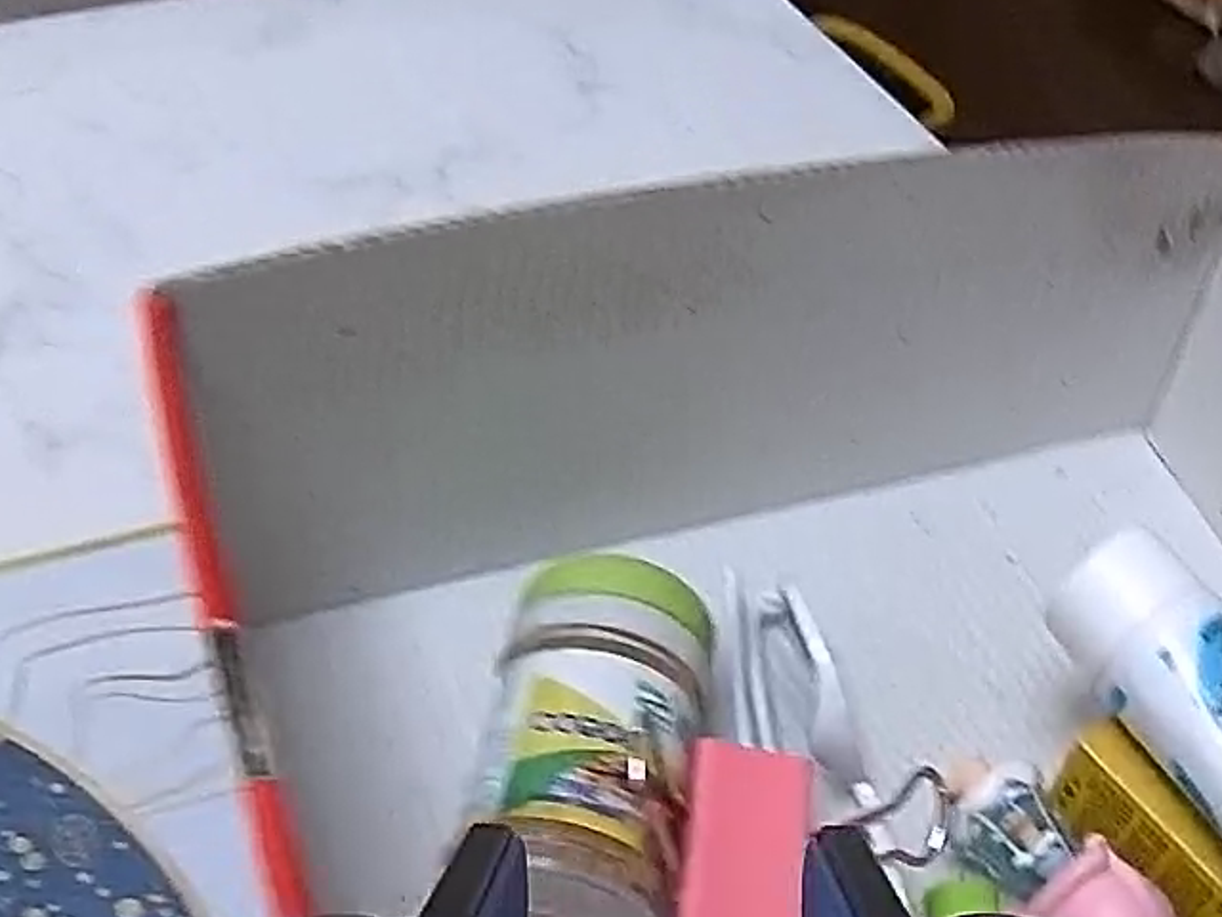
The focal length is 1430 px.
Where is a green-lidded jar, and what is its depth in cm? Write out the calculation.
Position in the image: (610, 637)
Opposite edges: (484, 741), (687, 778)
Apparent size = √((687 − 484)² + (778 − 741)²) = 206 px
Physical size ≈ 4.1 cm
Distance from the camera = focal length × physical size ÷ apparent size = 1430 × 4.1 ÷ 206 = 28.5 cm
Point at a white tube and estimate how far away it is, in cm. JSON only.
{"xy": [1173, 656], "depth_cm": 28.1}
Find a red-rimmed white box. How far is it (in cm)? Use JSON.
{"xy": [886, 388], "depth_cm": 36.3}
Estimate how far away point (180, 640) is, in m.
0.335
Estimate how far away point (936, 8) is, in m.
2.224
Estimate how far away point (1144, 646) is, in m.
0.285
